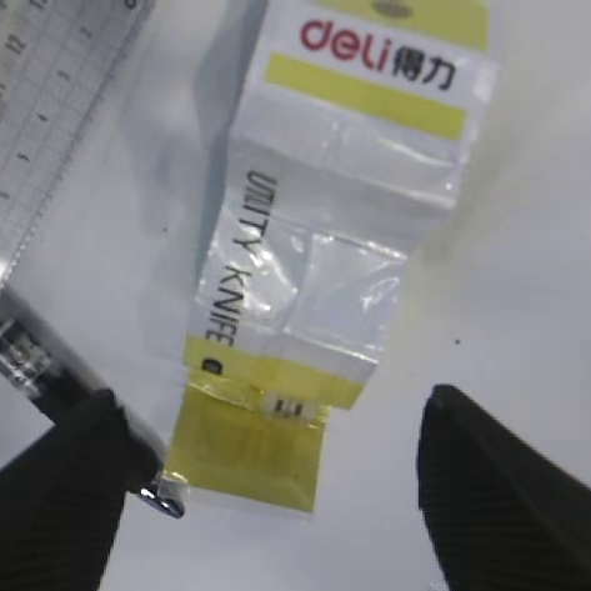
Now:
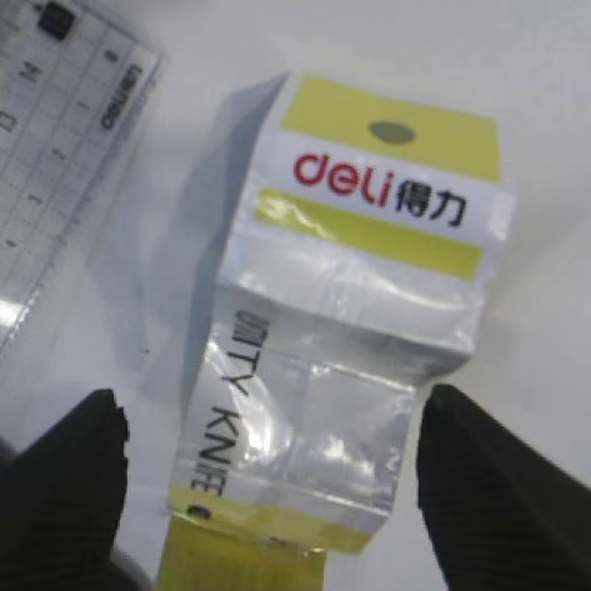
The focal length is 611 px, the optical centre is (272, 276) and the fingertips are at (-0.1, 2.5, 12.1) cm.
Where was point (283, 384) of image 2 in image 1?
[288, 249]
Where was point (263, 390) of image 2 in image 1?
[270, 253]
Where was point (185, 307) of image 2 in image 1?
[200, 187]
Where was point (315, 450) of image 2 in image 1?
[316, 305]
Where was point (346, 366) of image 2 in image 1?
[345, 234]
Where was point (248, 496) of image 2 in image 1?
[256, 346]
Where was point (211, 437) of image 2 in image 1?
[224, 291]
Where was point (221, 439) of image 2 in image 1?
[233, 292]
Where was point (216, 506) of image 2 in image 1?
[228, 358]
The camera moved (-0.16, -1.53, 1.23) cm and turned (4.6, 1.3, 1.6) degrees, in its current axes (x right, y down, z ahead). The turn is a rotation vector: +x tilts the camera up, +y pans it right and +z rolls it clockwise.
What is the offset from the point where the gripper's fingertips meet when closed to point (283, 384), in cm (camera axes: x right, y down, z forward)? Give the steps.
In image 1: (288, 249)
Lens distortion: small
Corrected for the turn = (288, 249) rotated by (-4.6, -1.3, -1.6) degrees = (274, 298)
Parallax in y = 298 - 384 = -86 px
Pixels from centre = 298 - 276 = 22 px
Depth = (focal length · move down - pixels from centre · move ahead) / parallax = (611 · (-1.53) - 22 · 1.23) / (-86) = (-934.83 - 27.06) / (-86) = -961.89 / (-86) = 11.2 cm
Right of the camera = (x - centre x) · depth / focal length = (283 - 272) · 11.2 / 611 = 0.2 cm
Down from the camera = (y - centre y) · depth / focal length = (384 - 276) · 11.2 / 611 = 2.0 cm
From the fingertips = (right, down, depth) - fingertips = (0.2, 2.0, 11.2) - (-0.1, 2.5, 12.1) = (0.3, -0.5, -0.9) cm
Between the fingers? yes
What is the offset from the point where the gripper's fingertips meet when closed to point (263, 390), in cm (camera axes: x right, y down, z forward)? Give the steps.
In image 1: (270, 253)
Lens distortion: small
Corrected for the turn = (270, 253) rotated by (-4.6, -1.3, -1.6) degrees = (256, 302)
Parallax in y = 302 - 390 = -88 px
Pixels from centre = 302 - 276 = 26 px
Depth = (focal length · move down - pixels from centre · move ahead) / parallax = (611 · (-1.53) - 26 · 1.23) / (-88) = (-934.83 - 31.98) / (-88) = -966.81 / (-88) = 11.0 cm
Right of the camera = (x - centre x) · depth / focal length = (263 - 272) · 11.0 / 611 = -0.2 cm
Down from the camera = (y - centre y) · depth / focal length = (390 - 276) · 11.0 / 611 = 2.1 cm
From the fingertips = (right, down, depth) - fingertips = (-0.2, 2.1, 11.0) - (-0.1, 2.5, 12.1) = (-0.1, -0.4, -1.1) cm
Between the fingers? yes
